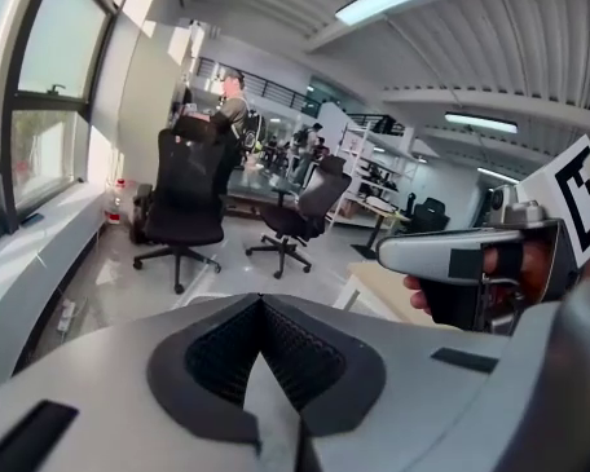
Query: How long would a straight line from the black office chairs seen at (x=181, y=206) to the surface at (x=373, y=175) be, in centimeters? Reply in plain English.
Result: The real-world distance between the black office chairs seen at (x=181, y=206) and the surface at (x=373, y=175) is approximately 367.5 cm.
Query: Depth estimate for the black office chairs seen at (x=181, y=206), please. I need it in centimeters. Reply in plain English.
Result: The black office chairs seen at (x=181, y=206) sits 127.2 cm from the camera.
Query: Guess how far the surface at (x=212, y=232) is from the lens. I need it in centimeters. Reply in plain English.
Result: The surface at (x=212, y=232) appears at a camera distance of 118.1 cm.
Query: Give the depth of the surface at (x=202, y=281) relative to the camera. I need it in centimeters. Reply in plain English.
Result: From the viewpoint of this photo, the surface at (x=202, y=281) is 134.1 cm away.
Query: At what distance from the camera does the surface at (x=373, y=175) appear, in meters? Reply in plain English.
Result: The surface at (x=373, y=175) is at a depth of 3.829 m.
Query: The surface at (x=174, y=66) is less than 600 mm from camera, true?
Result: No
